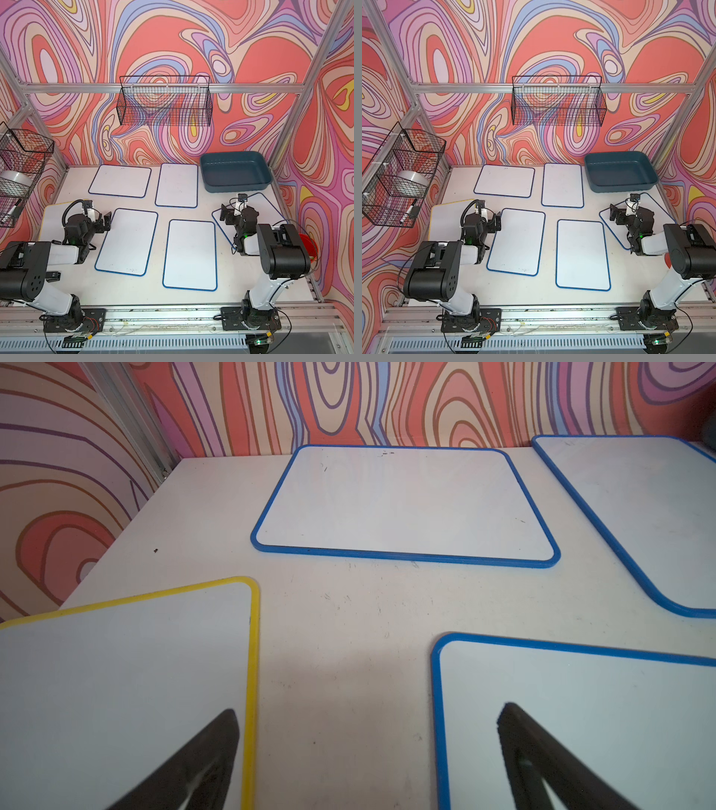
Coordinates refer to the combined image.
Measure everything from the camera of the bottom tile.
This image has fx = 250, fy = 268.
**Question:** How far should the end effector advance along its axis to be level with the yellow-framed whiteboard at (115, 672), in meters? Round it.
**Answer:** The yellow-framed whiteboard at (115, 672): 0.07 m.

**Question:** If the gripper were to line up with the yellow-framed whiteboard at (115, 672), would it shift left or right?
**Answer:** It's left for the yellow-framed whiteboard at (115, 672).

